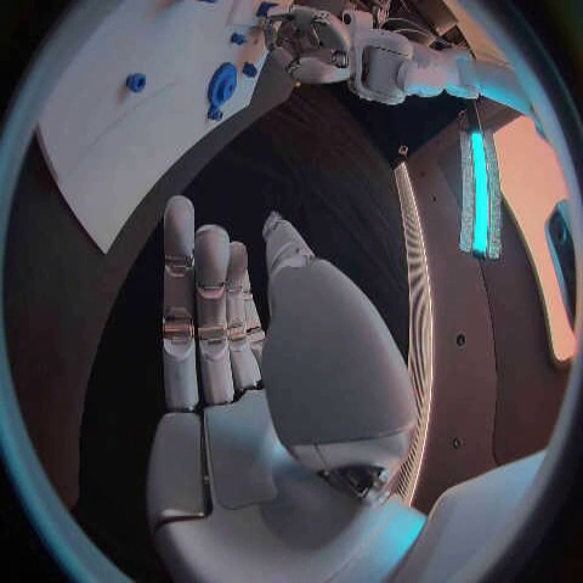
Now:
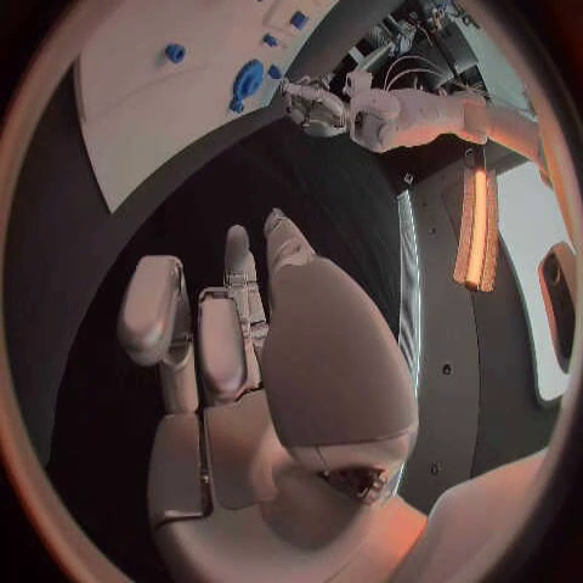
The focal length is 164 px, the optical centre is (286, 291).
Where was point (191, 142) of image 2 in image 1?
[174, 163]
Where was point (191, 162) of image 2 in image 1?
[178, 181]
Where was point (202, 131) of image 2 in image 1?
[183, 149]
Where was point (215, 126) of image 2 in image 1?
[197, 140]
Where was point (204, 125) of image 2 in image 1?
[185, 142]
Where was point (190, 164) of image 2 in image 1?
[177, 183]
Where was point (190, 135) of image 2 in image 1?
[171, 156]
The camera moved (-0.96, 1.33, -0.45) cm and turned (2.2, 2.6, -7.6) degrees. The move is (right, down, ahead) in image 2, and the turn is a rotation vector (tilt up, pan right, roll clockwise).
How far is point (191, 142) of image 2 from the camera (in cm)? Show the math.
Match in image 1: (174, 163)
Lens distortion: too large to triangulate
Estimated depth: about 18.9 cm
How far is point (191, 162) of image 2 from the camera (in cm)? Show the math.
Match in image 1: (178, 181)
Lens distortion: too large to triangulate
Estimated depth: about 23.0 cm
